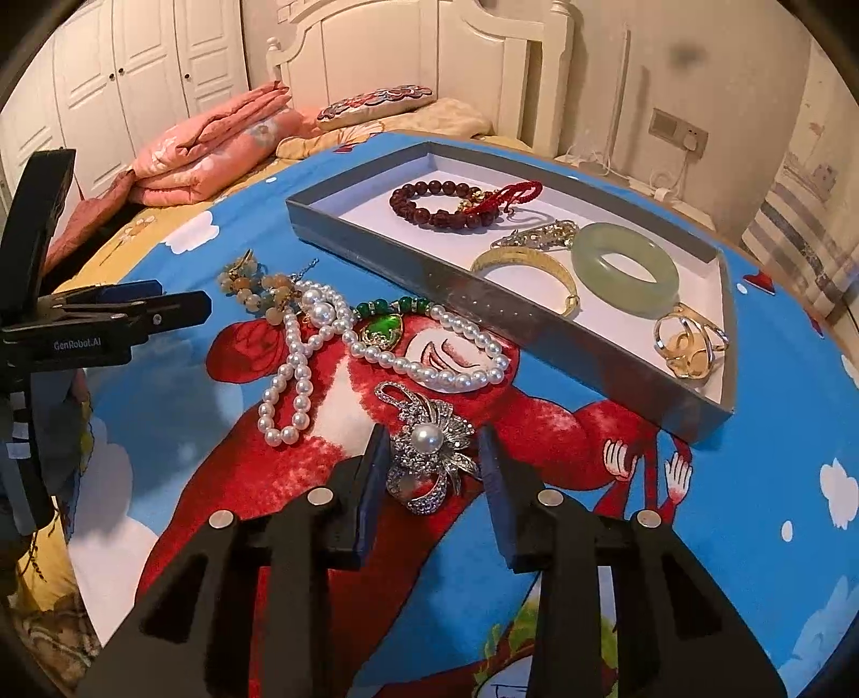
- Any idea how wide the green pendant is? Roughly is fine. Answer in a sentence.
- The true width of the green pendant is 2 cm.
- Need depth of the grey tray from the camera. Roughly is fine. Answer in a sentence.
- Relative to the camera, the grey tray sits at a depth of 16 cm.
- Measure the green pendant at pixel (383, 329) to the grey tray at pixel (430, 280), straight line. Roughly is fine. Answer in a sentence.
- From the green pendant to the grey tray it is 3 cm.
